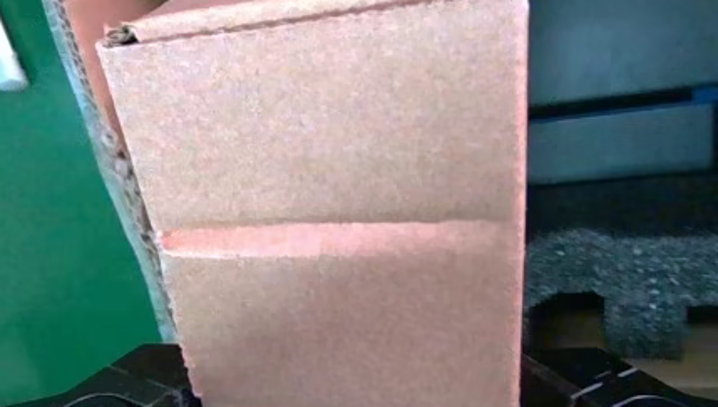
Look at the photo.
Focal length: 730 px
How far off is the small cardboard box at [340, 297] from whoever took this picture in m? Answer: About 0.115 meters.
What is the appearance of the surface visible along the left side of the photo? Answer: It is a plain green surface.
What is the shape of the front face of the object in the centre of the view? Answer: Roughly rectangular
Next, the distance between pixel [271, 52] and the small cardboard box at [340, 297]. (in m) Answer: Estimated: 0.039 meters.
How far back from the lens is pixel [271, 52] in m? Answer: The depth is 0.102 meters.
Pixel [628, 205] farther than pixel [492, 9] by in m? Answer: Depth difference is 0.323 meters.
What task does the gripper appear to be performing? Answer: Handling a cardboard box
